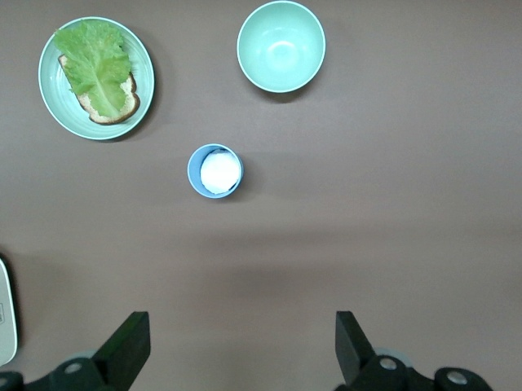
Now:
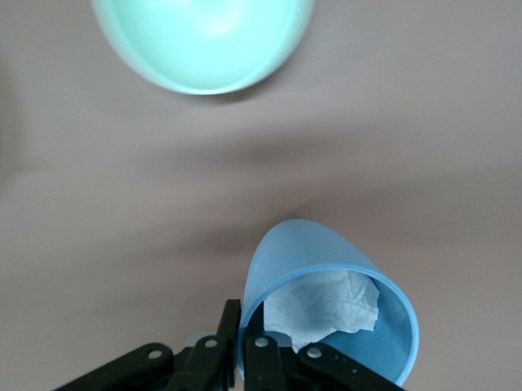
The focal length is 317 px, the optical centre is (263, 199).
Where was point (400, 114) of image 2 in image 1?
[368, 119]
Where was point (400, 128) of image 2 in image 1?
[368, 126]
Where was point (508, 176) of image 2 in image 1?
[425, 160]
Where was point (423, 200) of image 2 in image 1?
[379, 168]
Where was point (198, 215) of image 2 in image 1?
[256, 159]
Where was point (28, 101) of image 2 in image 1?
[183, 89]
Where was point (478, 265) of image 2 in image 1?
[409, 212]
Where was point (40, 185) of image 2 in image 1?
[175, 132]
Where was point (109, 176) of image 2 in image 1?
[213, 132]
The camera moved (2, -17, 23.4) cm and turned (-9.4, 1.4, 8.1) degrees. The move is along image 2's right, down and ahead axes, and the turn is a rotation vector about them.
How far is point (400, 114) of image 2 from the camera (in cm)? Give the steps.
Same point in image 1: (368, 119)
Lens distortion: small
Corrected for the turn = (368, 119) rotated by (9.4, -1.4, -8.1) degrees = (349, 47)
Shift in y = 47 − 114 = -67 px
Pixels from centre = 47 − 199 = -152 px
Depth = (focal length × move down − pixels from centre × move ahead) / shift = (317 × (-17) − (-152) × 23.4) / (-67) = (-5389 − (-3556.8)) / (-67) = -1832.2 / (-67) = 27.3 cm
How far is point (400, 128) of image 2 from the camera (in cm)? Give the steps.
Same point in image 1: (368, 126)
Lens distortion: small
Corrected for the turn = (368, 126) rotated by (9.4, -1.4, -8.1) degrees = (350, 55)
Shift in y = 55 − 128 = -73 px
Pixels from centre = 55 − 199 = -144 px
Depth = (focal length × move down − pixels from centre × move ahead) / shift = (317 × (-17) − (-144) × 23.4) / (-73) = (-5389 − (-3369.6)) / (-73) = -2019.4 / (-73) = 27.7 cm
